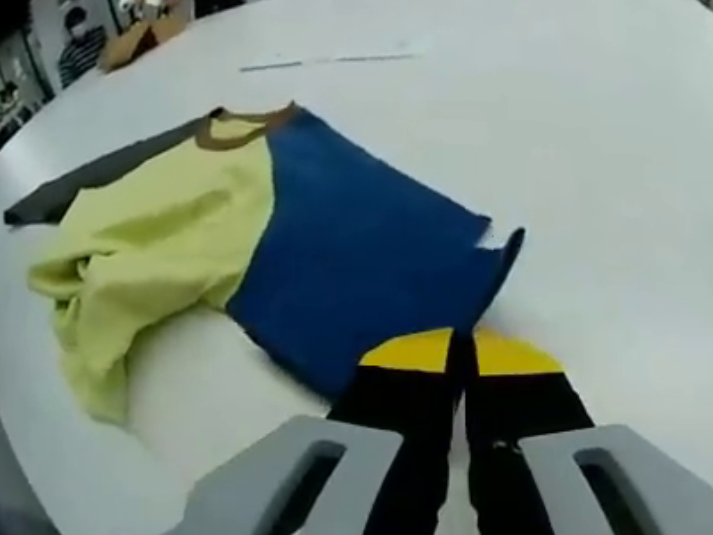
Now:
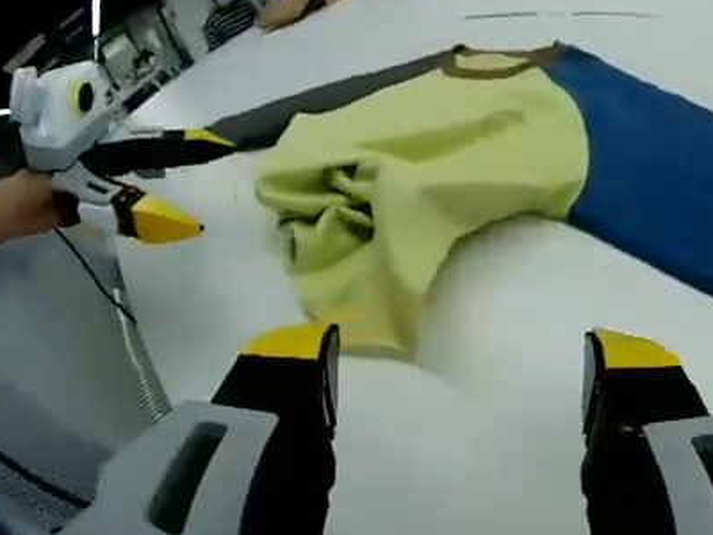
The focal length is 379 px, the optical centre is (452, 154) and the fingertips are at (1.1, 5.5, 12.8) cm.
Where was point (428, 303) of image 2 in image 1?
[124, 383]
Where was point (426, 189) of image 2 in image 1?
[109, 290]
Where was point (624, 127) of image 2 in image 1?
[308, 208]
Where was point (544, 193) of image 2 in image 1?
[204, 288]
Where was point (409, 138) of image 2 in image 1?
[135, 223]
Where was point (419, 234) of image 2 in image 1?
[104, 329]
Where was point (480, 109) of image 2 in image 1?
[197, 189]
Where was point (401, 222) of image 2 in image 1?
[89, 320]
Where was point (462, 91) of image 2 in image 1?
[195, 167]
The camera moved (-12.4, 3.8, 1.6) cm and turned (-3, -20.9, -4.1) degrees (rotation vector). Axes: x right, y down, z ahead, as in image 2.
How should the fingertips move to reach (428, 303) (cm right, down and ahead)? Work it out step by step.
Same point in image 1: (124, 383)
Lens distortion: too large to triangulate
Depth by eye ≈ 18.3 cm
Right of the camera ≈ -1.2 cm
Down from the camera ≈ 7.6 cm
From the fingertips = (right, down, depth) − fingertips = (-1.2, 7.6, 18.3) − (1.1, 5.5, 12.8) = (-2.3, 2.1, 5.5) cm
Would closing now pinch that exact spot? no
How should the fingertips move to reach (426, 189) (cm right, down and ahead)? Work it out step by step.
Same point in image 1: (109, 290)
Lens distortion: too large to triangulate
Depth by eye ≈ 18.2 cm
Right of the camera = (x − centre x) × depth / focal length = (426 − 452) × 18.2 / 379 = -1.2 cm
Down from the camera = (y − centre y) × depth / focal length = (189 − 154) × 18.2 / 379 = 1.7 cm
From the fingertips = (right, down, depth) − fingertips = (-1.2, 1.7, 18.2) − (1.1, 5.5, 12.8) = (-2.3, -3.8, 5.4) cm
Would closing now pinch that exact spot? no
